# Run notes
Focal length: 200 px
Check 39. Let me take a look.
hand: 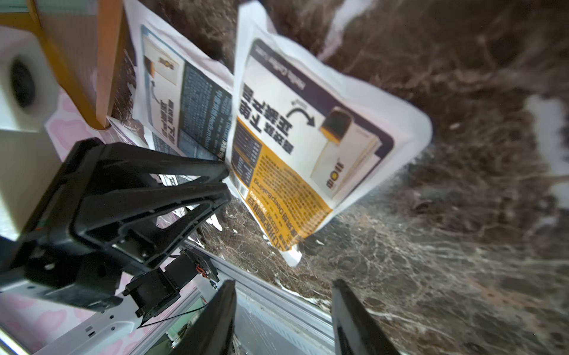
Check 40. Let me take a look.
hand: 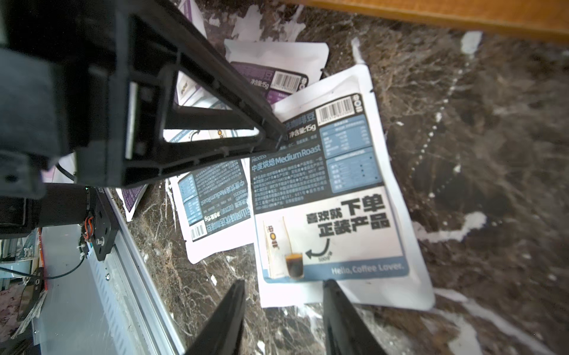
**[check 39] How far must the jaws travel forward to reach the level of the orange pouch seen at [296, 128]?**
About 3.3 cm.

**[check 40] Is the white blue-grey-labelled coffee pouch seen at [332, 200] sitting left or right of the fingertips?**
Right.

